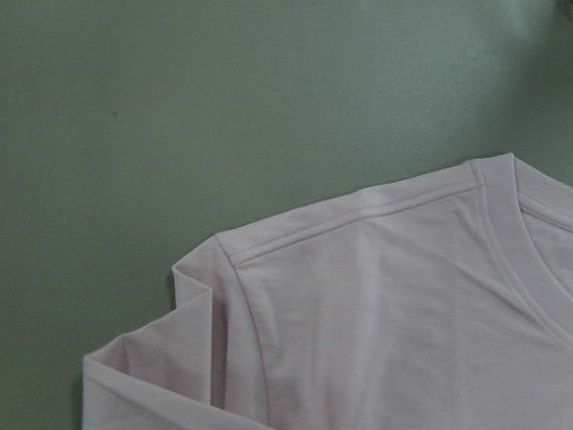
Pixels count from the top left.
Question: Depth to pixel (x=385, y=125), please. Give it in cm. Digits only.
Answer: 23.6

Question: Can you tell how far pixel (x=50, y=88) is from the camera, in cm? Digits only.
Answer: 22.6

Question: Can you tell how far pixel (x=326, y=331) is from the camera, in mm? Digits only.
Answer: 199

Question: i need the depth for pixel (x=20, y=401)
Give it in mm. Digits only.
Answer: 181

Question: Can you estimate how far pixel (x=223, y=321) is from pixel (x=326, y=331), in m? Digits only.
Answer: 0.044

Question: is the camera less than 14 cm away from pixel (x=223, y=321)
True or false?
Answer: false

